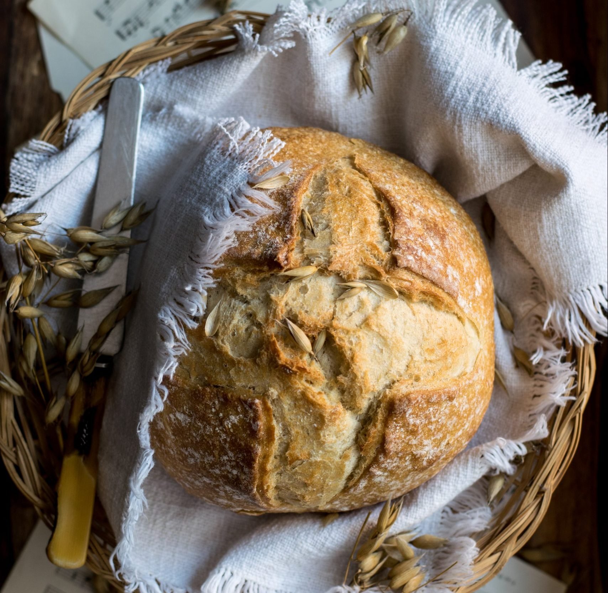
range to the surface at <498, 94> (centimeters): 45.8
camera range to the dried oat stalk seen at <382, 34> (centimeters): 46.5
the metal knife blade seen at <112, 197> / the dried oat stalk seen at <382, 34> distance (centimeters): 16.3
